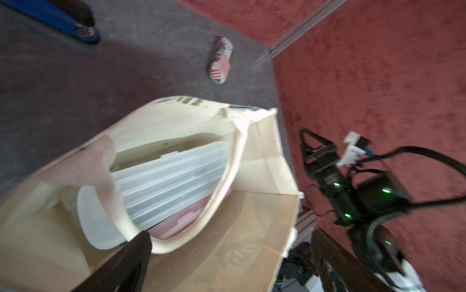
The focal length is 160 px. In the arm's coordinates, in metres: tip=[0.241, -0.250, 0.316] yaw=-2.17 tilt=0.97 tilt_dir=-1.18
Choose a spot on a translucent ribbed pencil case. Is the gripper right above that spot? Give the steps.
Translucent ribbed pencil case: pixel (171, 181)
Spot straight below the gripper: (155, 215)
Error right in the image ≈ 0.016 m
Error up in the image ≈ 0.042 m
Image right, in the arm's axes = (cos(yaw), sin(yaw)) = (cos(-2.17), sin(-2.17)) = (-0.564, -0.826)
Image up, in the arm's axes = (-sin(yaw), cos(yaw)) = (0.826, -0.564)
Move = error right × image right + error up × image up = 0.016 × (-0.564, -0.826) + 0.042 × (0.826, -0.564) = (0.026, -0.037) m
New position = tip + move = (0.241, -0.250) + (0.026, -0.037) = (0.267, -0.287) m
Distance to move = √(0.026² + (-0.037)²) = 0.045 m
Lined up (within 0.02 m)? 0.045 ≥ 0.02, so no
